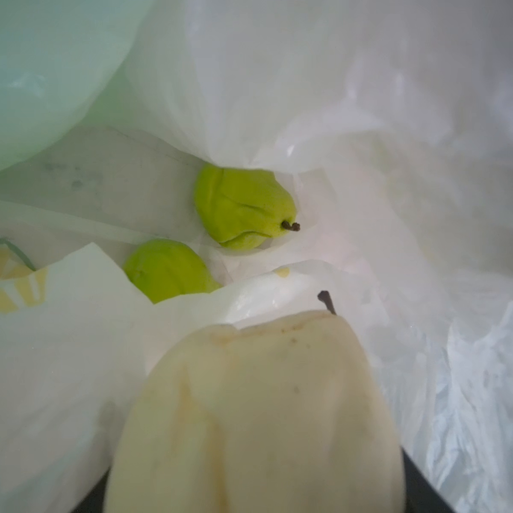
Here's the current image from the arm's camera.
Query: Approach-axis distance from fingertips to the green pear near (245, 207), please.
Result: 137 mm more.
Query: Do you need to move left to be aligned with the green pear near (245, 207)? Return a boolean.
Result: True
